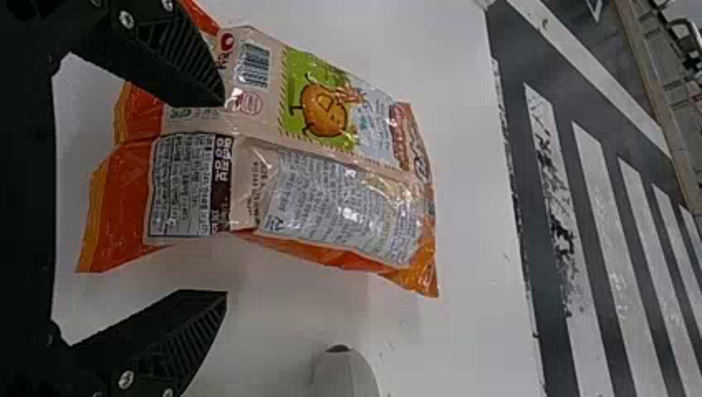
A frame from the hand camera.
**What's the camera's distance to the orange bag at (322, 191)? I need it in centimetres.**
20.7 centimetres

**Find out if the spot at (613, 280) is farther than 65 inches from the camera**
Yes

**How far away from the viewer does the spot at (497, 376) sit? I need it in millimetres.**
354 millimetres

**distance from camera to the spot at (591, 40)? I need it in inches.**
169.7 inches

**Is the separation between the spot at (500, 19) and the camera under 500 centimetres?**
Yes

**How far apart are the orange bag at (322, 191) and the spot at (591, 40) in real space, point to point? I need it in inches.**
210.7 inches

